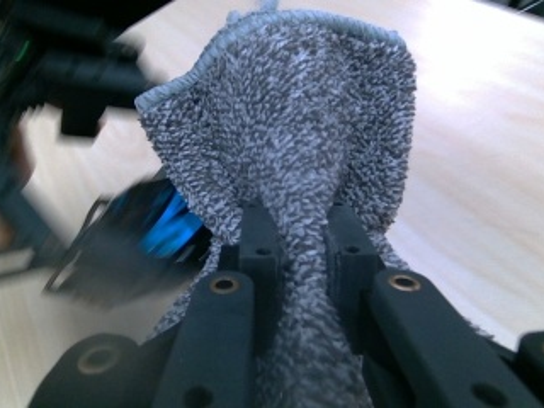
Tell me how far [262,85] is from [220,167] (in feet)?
0.08

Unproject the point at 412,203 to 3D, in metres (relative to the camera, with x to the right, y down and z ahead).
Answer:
(0.100, -0.001, 0.265)

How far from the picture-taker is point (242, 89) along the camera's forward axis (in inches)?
3.77

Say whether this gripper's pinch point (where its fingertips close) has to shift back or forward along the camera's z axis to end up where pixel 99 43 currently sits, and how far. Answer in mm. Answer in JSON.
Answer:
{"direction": "forward", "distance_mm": 42}

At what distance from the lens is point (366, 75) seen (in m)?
0.10

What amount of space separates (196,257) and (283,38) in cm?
8.3

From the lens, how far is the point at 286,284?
83mm

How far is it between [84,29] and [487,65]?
31.3 centimetres

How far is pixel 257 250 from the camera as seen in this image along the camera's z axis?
7.8cm

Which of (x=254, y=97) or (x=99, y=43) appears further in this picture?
(x=99, y=43)

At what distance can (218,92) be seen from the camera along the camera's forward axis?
9.8 centimetres

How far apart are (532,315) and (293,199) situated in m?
0.20

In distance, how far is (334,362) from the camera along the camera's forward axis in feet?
0.24

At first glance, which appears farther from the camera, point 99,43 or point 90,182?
point 90,182

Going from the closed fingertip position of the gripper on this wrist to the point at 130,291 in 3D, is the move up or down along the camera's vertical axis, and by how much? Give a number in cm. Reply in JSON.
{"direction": "down", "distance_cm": 2.6}

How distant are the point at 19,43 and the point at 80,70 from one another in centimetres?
2.3

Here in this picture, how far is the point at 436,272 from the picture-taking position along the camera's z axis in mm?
235

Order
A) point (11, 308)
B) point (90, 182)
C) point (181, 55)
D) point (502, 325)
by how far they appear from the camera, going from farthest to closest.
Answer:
point (181, 55) → point (90, 182) → point (11, 308) → point (502, 325)

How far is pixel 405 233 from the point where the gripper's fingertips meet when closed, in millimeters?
166

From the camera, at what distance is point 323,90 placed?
0.300ft

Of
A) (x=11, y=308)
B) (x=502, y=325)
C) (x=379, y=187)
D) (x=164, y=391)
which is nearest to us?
(x=164, y=391)

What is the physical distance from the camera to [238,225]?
0.10 metres

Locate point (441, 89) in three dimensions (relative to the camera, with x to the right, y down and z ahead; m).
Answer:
(0.143, -0.097, 0.315)

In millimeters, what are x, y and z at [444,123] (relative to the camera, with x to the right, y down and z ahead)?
(137, -64, 296)

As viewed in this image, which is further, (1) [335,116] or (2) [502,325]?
(2) [502,325]

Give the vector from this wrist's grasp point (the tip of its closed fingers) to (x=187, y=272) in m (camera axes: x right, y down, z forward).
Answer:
(-0.037, 0.020, 0.026)

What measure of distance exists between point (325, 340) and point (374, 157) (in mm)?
53
